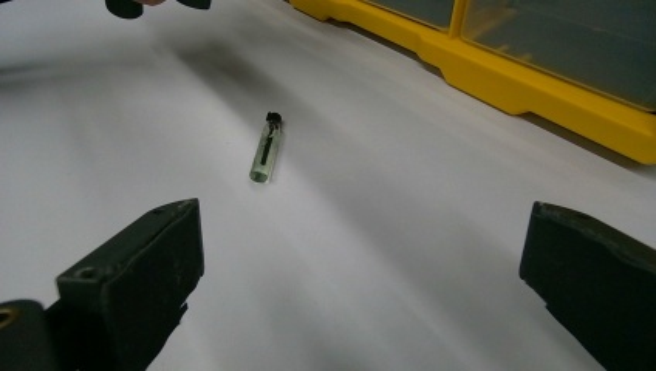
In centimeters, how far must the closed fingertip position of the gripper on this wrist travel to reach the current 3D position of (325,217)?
5.8

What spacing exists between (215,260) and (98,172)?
0.113 m

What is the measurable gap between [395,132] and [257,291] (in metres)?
0.120

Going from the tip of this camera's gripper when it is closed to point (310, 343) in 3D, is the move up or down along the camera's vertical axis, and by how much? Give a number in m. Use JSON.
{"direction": "down", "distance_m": 0.056}

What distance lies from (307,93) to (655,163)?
0.643ft

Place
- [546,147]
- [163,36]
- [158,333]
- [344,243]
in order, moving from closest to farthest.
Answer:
[158,333] → [344,243] → [546,147] → [163,36]

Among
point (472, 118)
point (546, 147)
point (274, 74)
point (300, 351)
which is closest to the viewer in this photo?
point (300, 351)

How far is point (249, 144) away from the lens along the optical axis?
21.0 cm

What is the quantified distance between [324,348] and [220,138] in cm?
14.5

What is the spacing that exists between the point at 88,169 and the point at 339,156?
16.0 cm

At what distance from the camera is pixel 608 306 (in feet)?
0.207

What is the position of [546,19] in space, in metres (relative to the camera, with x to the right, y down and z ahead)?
(0.114, -0.086, 0.173)

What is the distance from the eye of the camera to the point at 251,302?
0.145m

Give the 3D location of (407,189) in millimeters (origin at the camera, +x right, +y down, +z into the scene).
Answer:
(42, 2, 175)

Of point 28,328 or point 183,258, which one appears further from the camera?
point 183,258

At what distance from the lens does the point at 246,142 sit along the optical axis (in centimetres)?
21.1

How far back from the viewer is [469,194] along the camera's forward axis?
6.64 inches

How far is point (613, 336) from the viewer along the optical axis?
2.46 inches

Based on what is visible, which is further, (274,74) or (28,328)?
(274,74)

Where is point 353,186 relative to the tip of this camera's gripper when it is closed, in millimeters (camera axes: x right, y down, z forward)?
(5, -6, 68)

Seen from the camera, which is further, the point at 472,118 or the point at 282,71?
the point at 282,71

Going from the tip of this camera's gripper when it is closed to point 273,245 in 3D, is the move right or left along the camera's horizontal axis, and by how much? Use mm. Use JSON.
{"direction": "left", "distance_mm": 35}

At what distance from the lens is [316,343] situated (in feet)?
0.430

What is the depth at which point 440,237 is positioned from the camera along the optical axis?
0.508ft

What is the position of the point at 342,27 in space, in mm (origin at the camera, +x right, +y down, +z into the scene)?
(13, -140, 297)

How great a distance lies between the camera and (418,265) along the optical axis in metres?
0.147

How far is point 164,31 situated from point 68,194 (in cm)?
20.7
